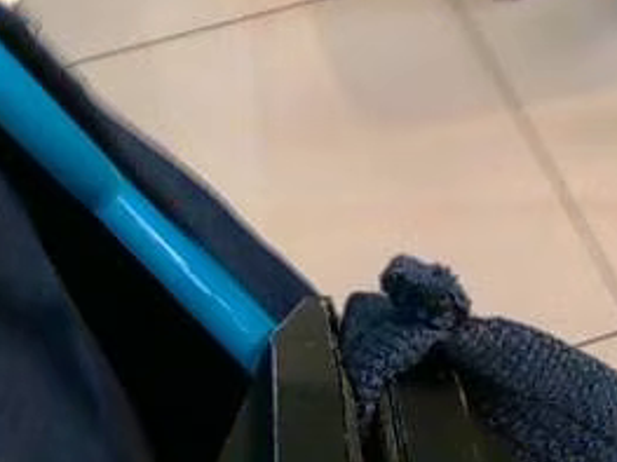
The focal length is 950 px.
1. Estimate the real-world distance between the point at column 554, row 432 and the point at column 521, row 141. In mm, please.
Roughly 934 millimetres.
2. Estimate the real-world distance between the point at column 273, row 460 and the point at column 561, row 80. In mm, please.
Roughly 1014 millimetres.
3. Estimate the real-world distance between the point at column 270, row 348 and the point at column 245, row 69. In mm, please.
Roughly 1018 millimetres.
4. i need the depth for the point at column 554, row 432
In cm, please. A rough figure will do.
Depth: 10 centimetres.
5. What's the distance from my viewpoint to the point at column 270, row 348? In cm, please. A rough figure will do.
Looks like 9 centimetres.
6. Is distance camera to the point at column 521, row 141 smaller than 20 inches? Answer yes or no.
No.
